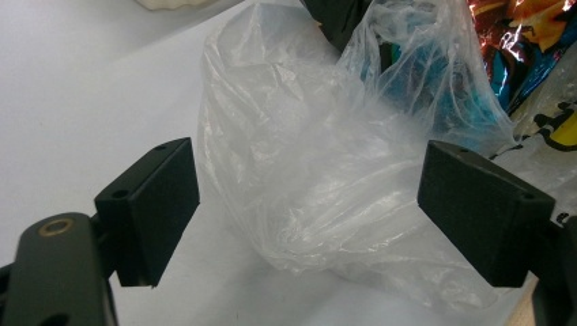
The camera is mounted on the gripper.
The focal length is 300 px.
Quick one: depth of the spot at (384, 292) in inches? The spot at (384, 292) sits about 5.7 inches away.
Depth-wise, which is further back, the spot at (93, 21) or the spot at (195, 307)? The spot at (93, 21), I'd say.
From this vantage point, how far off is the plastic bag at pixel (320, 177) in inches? 6.4 inches from the camera.
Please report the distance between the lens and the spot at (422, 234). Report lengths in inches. 5.7 inches or so.
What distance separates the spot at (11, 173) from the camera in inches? The spot at (11, 173) sits about 7.2 inches away.
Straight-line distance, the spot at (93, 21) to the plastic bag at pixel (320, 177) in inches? Approximately 10.4 inches.
